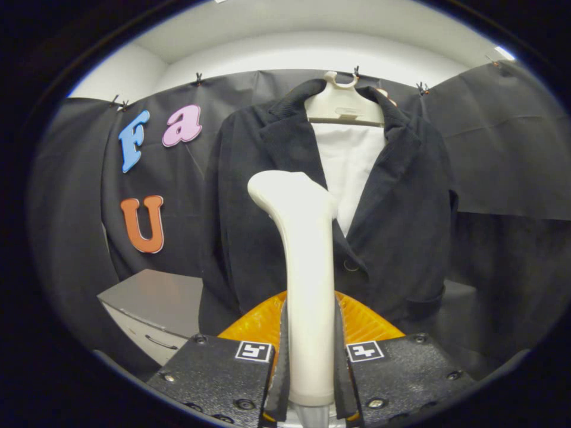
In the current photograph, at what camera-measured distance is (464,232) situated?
55.4cm

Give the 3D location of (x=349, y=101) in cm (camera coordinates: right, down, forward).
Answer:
(10.1, -22.5, 26.3)

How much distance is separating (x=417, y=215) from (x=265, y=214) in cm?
21.3

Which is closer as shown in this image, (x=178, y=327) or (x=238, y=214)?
(x=238, y=214)

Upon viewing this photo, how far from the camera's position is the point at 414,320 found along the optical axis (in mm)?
212

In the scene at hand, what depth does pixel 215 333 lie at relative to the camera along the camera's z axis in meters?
0.262

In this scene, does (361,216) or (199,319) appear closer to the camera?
(361,216)

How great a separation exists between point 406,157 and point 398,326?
30.4 centimetres

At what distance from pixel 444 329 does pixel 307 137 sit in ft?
3.632

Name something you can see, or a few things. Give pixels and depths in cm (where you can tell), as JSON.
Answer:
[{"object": "pale hanger", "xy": [344, 104]}, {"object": "dark jacket", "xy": [261, 238], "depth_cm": 23.2}]

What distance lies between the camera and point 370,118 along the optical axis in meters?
0.256

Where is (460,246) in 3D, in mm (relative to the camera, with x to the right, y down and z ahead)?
(772, 168, 572)

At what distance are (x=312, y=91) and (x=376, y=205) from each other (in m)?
0.252

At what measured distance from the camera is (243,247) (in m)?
0.237

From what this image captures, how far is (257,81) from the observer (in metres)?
0.634

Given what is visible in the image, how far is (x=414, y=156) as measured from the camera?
231 millimetres

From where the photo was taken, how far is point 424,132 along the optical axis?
0.242 m

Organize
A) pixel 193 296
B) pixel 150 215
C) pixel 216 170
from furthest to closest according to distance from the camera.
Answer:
pixel 150 215 > pixel 193 296 > pixel 216 170
